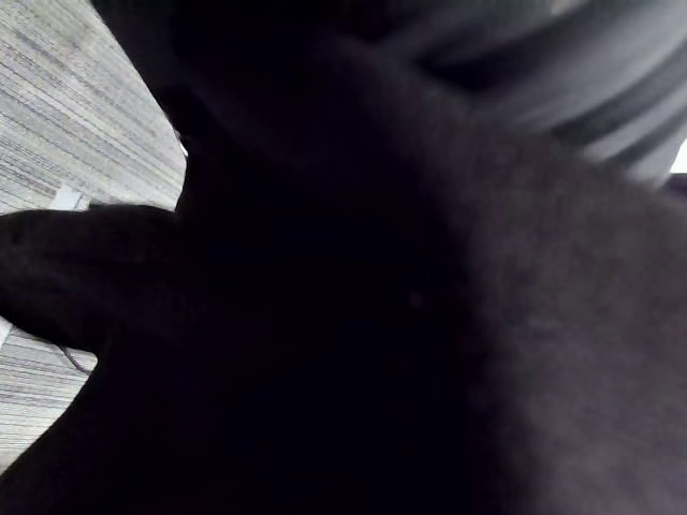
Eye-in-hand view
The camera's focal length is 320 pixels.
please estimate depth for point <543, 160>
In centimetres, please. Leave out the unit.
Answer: 4.2
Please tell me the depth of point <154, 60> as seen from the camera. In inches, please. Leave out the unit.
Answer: 3.2
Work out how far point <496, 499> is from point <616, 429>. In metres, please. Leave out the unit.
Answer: 0.022
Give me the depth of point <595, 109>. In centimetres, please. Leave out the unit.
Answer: 6.4
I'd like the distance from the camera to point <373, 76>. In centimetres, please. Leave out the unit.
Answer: 6.1
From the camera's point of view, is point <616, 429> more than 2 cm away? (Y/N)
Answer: Y
